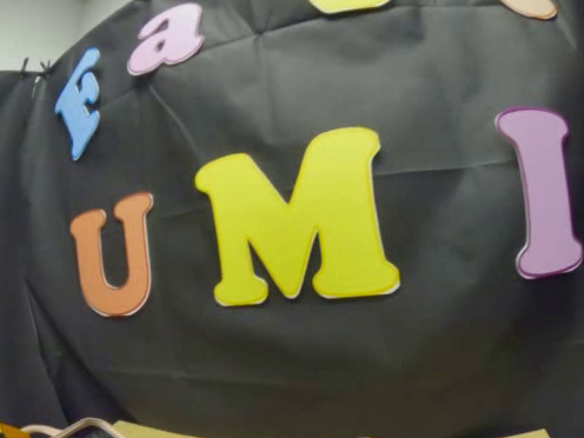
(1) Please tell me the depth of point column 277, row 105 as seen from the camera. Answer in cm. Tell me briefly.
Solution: The z-distance from the camera to point column 277, row 105 is 73.2 centimetres.
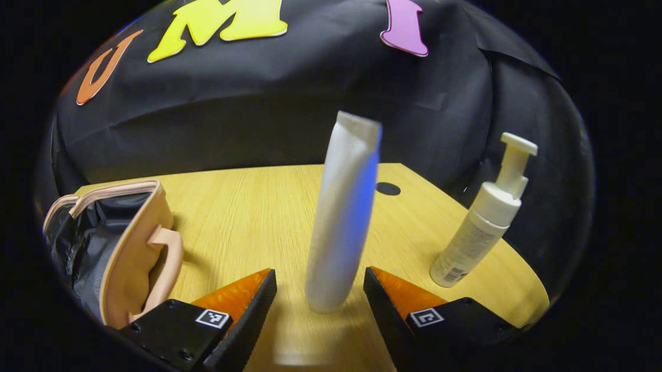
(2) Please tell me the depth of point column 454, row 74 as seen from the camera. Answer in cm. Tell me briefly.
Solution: The z-distance from the camera to point column 454, row 74 is 37.8 centimetres.
